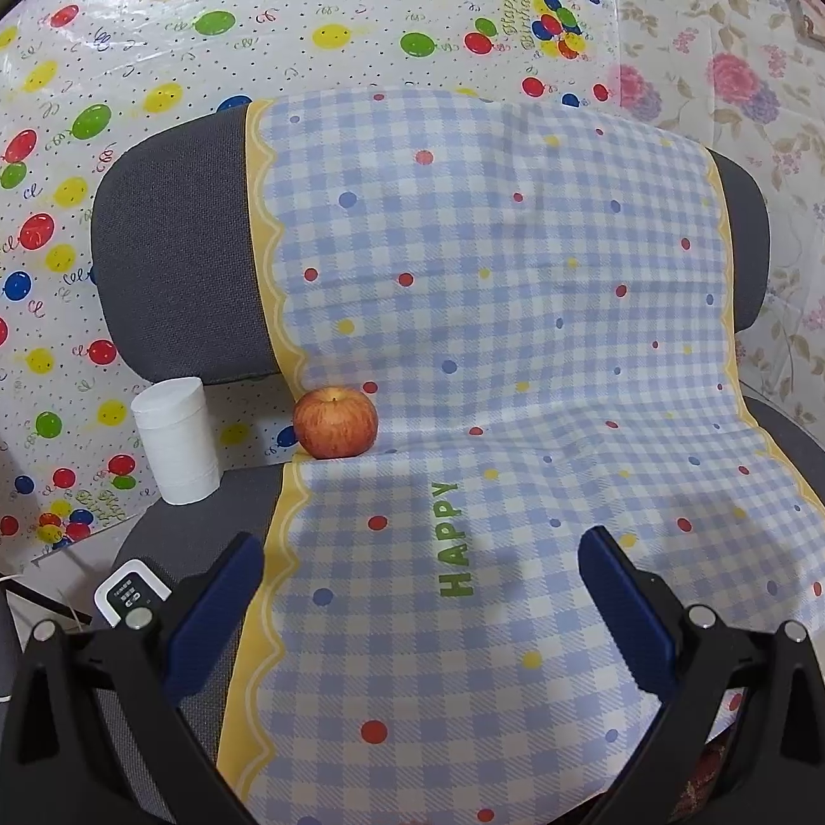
Which direction should a lid resting on the red apple be shifted in the image to cover the white paper roll instead, right or left? Answer: left
Sweeping the white paper roll away from the red apple means moving it which way in the image, left or right? Answer: left
